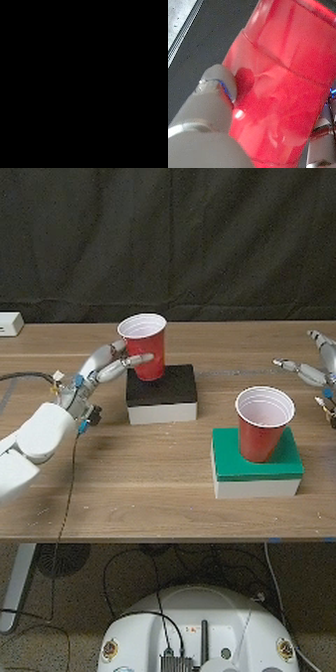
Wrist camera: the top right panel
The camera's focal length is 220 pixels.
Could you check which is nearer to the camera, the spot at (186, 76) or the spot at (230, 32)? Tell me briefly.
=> Looks like the spot at (230, 32).
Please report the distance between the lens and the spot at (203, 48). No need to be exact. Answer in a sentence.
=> Its depth is about 94 centimeters.
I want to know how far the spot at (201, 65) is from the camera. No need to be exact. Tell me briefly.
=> About 94 centimeters.
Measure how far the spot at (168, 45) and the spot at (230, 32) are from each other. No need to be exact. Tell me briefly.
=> Close to 27 centimeters.
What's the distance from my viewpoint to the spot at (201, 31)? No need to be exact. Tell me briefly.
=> Around 96 centimeters.
